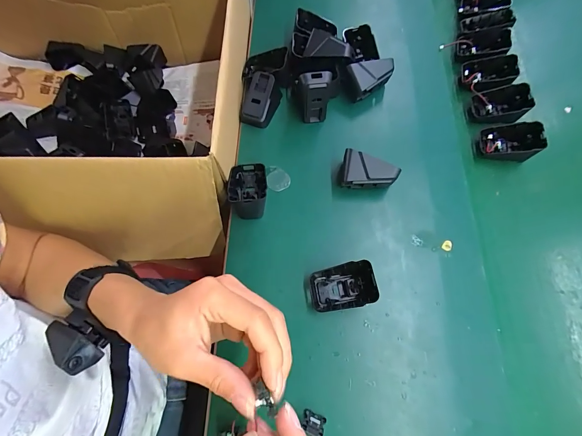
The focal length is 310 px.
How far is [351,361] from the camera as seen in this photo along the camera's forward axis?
0.316 m

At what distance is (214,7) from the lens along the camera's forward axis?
1.694ft

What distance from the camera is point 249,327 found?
0.637 feet

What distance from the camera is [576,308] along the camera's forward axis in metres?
0.345

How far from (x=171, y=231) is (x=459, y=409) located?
36.6 cm

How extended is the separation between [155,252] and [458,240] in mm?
392

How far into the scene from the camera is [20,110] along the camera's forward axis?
23.16 inches

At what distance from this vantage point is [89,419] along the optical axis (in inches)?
12.06

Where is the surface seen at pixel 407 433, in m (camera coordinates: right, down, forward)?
(0.112, 0.206, 0.293)

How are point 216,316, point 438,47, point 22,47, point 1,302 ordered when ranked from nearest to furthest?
1. point 216,316
2. point 1,302
3. point 438,47
4. point 22,47

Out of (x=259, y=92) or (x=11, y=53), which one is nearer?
(x=259, y=92)

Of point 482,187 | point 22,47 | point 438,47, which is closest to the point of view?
point 482,187

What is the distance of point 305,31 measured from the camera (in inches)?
17.15

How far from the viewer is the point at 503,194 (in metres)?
0.392

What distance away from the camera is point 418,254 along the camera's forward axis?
1.174ft

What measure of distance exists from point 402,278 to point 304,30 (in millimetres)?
365

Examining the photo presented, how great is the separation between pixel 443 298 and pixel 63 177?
42.4 cm

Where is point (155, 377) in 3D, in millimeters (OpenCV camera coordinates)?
(-172, 203, 389)

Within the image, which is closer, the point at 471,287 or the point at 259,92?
the point at 471,287

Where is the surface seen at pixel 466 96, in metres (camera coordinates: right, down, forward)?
(0.257, -0.177, 0.446)

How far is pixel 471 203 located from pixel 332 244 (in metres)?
0.188

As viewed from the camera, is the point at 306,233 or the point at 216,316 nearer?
the point at 216,316

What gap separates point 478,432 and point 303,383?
0.568ft
